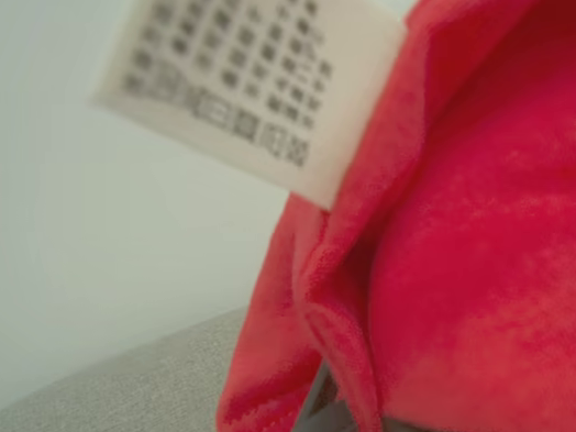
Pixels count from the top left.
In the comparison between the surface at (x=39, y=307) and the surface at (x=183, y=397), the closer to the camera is the surface at (x=183, y=397).
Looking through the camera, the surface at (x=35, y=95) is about 32.7 centimetres away.
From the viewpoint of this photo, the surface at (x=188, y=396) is 22.7 centimetres away.
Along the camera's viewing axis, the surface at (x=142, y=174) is 35.9 centimetres out.
